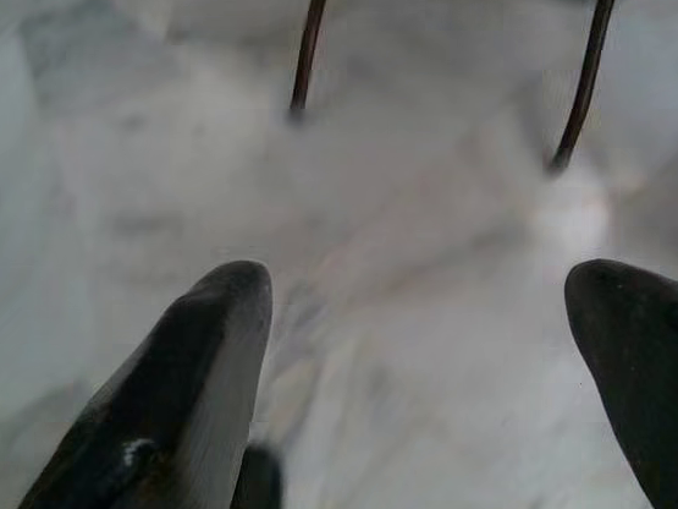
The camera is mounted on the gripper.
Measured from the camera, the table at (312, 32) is 74.0 centimetres away.
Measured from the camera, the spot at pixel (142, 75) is 84.1 centimetres away.
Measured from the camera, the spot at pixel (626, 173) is 80.7 centimetres away.
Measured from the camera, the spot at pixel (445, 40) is 84.3 centimetres away.
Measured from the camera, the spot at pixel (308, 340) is 71.5 centimetres away.
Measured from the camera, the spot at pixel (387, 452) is 68.4 centimetres away.
